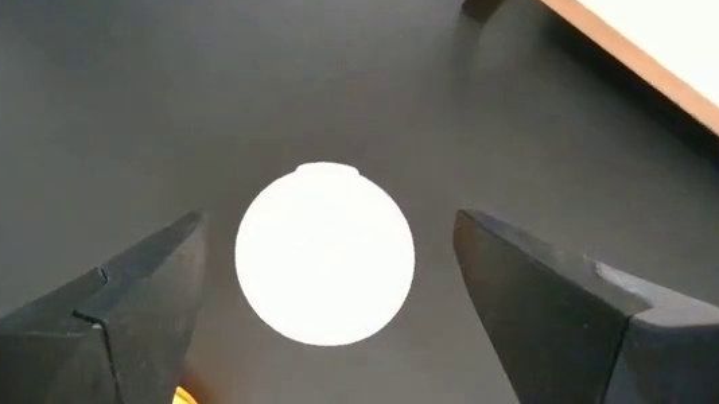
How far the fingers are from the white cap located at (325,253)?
0.6 cm

